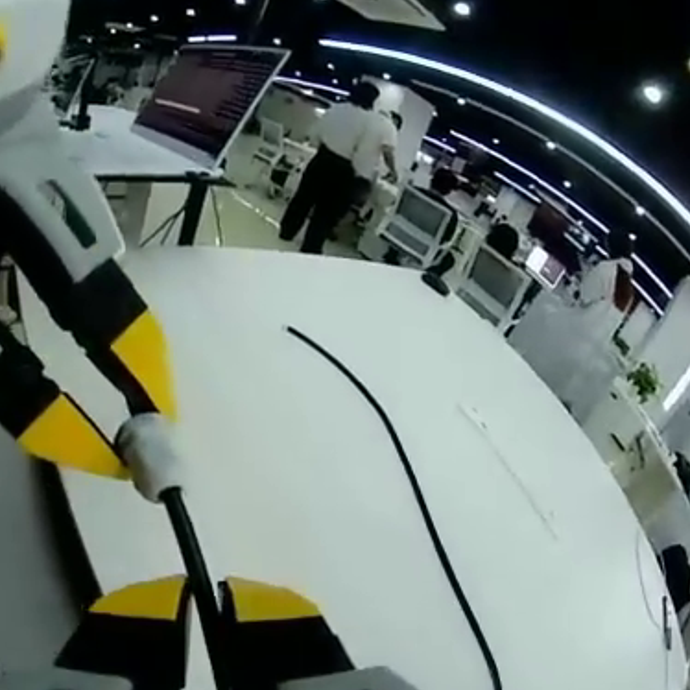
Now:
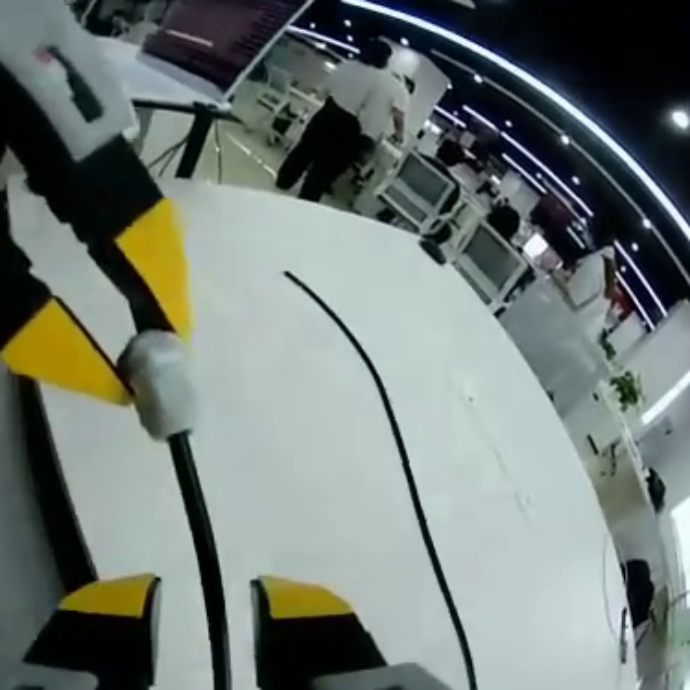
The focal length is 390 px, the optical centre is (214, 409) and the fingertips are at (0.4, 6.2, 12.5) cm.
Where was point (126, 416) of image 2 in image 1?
[122, 484]
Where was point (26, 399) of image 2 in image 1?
[41, 461]
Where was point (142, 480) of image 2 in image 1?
[147, 519]
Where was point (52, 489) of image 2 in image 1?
[66, 529]
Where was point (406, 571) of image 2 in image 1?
[421, 586]
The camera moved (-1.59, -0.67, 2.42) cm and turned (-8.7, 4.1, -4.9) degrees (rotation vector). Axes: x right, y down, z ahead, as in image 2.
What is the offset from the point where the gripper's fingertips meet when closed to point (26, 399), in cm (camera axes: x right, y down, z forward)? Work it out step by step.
Same point in image 1: (41, 461)
Lens distortion: too large to triangulate
Depth ≈ 26.3 cm
Right of the camera ≈ -13.7 cm
Down from the camera ≈ -0.7 cm
From the fingertips = (right, down, depth) - fingertips = (-13.7, -0.7, 26.3) - (0.4, 6.2, 12.5) = (-14.1, -6.9, 13.8) cm
Between the fingers? no
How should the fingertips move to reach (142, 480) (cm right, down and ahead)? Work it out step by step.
Same point in image 1: (147, 519)
Lens distortion: too large to triangulate
Depth ≈ 26.1 cm
Right of the camera ≈ -4.9 cm
Down from the camera ≈ 4.9 cm
From the fingertips = (right, down, depth) - fingertips = (-4.9, 4.9, 26.1) - (0.4, 6.2, 12.5) = (-5.3, -1.3, 13.6) cm
Between the fingers? no
